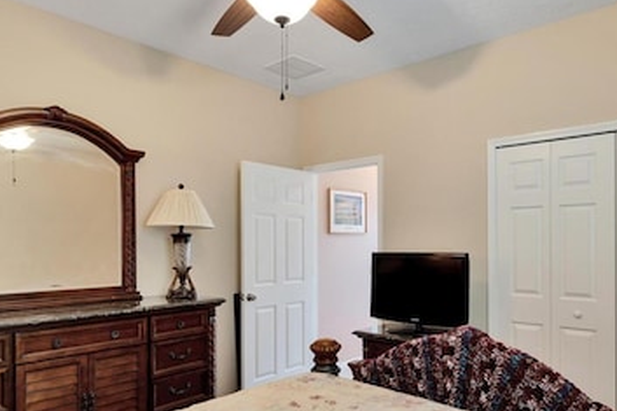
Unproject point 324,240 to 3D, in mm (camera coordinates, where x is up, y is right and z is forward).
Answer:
(-388, 190, 5009)

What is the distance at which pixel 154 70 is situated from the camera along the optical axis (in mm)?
3816

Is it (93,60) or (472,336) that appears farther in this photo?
(93,60)

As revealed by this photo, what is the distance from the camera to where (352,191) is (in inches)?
211

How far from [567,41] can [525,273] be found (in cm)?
154

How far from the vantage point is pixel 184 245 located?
3.65 m

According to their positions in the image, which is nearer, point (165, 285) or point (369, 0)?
point (369, 0)

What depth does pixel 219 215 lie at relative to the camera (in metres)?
4.09

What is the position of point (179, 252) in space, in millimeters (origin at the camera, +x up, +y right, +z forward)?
(-371, -935, 3651)

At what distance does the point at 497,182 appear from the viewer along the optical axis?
3.29 metres

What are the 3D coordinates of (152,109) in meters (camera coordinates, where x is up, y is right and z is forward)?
(0.68, -1.12, 3.79)

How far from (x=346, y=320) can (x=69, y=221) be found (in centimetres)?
293

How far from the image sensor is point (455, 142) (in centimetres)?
357

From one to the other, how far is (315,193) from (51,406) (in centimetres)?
274

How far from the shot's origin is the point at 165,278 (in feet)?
12.2

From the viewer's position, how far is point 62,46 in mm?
3387

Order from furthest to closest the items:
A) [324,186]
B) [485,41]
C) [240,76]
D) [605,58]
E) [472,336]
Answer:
[324,186] > [240,76] > [485,41] > [605,58] > [472,336]

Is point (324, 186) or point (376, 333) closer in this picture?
point (376, 333)

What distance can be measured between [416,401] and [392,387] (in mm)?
300

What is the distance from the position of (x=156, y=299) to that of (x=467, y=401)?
2.50 meters

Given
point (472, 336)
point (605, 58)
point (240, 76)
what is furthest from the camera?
point (240, 76)

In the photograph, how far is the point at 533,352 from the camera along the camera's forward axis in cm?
295

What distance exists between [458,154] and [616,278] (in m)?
1.40
